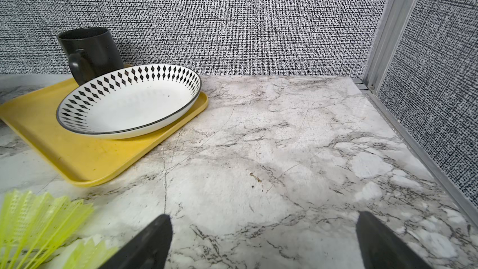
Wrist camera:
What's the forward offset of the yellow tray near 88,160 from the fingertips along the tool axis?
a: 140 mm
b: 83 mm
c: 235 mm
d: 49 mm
a
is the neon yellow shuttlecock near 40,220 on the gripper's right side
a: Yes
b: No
b
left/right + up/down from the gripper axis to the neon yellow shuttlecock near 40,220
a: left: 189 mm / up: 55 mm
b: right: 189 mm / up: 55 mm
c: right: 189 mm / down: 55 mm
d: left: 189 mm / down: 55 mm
d
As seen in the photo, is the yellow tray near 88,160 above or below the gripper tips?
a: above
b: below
a
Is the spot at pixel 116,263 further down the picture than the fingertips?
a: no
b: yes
b
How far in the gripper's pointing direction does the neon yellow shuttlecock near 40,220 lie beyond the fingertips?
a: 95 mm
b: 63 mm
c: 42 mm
c
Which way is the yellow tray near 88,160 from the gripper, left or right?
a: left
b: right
a
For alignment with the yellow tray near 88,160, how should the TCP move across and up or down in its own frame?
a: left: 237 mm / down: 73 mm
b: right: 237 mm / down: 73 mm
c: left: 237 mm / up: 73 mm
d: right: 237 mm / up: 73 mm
a
